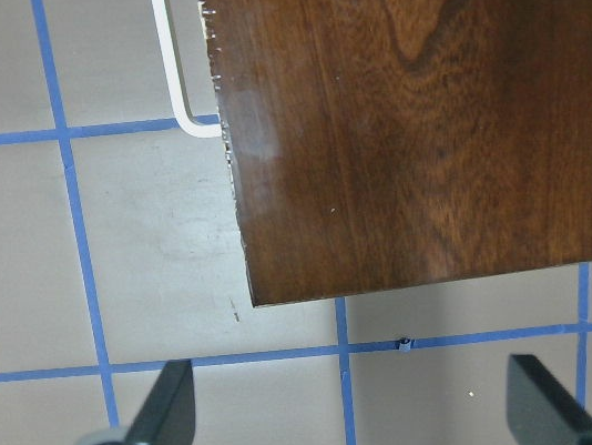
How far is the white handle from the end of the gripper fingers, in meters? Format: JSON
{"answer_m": 0.228}
